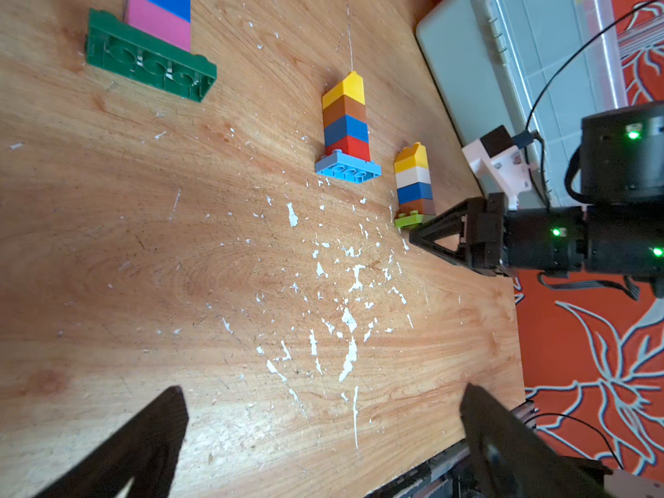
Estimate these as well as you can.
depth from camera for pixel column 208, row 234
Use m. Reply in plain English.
Pixel column 208, row 234 sits 0.190 metres from the camera.

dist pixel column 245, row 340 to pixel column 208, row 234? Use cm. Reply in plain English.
The real-world distance between pixel column 245, row 340 and pixel column 208, row 234 is approximately 7.5 centimetres.

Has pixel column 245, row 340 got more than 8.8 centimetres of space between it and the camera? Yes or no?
yes

